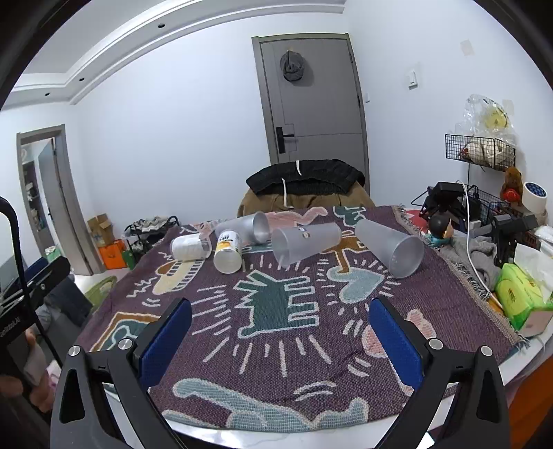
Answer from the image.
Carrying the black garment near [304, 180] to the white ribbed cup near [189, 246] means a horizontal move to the left in the frame.
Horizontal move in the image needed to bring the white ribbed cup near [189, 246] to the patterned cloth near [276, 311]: right.
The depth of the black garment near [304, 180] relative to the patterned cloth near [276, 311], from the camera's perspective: farther.
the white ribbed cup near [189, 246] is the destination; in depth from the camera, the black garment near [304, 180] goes closer
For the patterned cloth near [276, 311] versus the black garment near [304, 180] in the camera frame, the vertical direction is down.
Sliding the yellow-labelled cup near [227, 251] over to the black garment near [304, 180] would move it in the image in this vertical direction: up.
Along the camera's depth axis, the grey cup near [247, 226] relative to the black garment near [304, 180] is closer.
